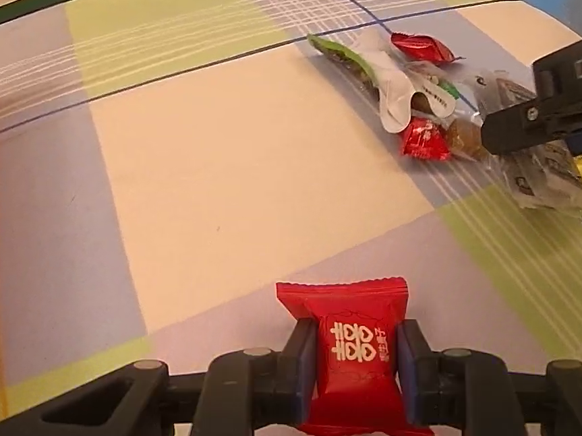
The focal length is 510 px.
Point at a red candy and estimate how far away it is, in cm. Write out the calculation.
Pixel: (419, 47)
Edges: (391, 42), (454, 54)
Apparent size = √((454 − 391)² + (54 − 42)²) = 64 px
Actual size ≈ 4.5 cm
Distance = focal length × actual size / apparent size = 510 × 4.5 / 64 = 35.9 cm
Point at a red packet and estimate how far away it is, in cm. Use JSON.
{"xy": [359, 397], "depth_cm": 12.6}
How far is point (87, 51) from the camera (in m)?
0.320
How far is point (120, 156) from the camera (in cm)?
25.6
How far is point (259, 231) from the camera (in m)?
0.233
